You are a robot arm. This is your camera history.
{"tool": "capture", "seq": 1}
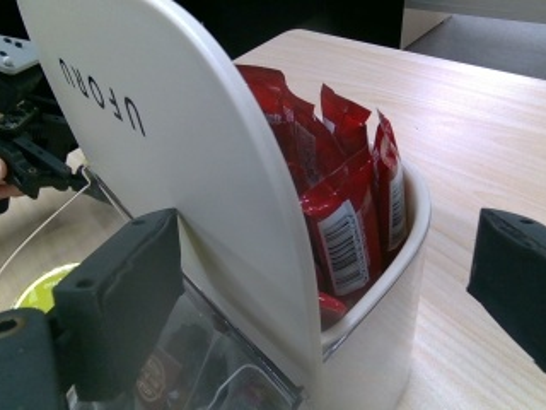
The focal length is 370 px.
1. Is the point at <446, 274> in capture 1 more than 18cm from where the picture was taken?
yes
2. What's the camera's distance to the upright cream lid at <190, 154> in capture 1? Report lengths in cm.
8.0
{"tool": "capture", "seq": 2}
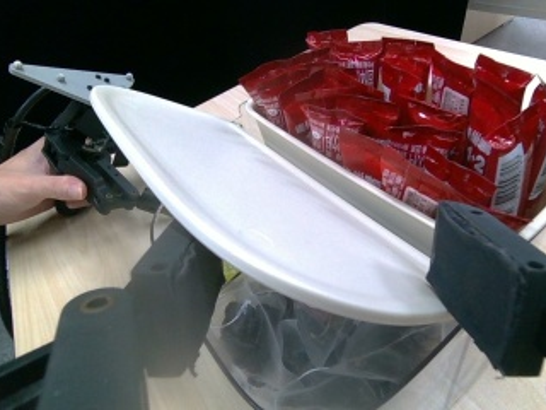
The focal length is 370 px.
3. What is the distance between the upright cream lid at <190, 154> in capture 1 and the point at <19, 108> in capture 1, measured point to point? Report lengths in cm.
30.6
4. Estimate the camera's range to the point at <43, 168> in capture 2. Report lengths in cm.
35.1
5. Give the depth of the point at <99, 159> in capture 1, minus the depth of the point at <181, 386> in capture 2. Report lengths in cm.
-9.5
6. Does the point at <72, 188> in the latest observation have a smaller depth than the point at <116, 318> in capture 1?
no
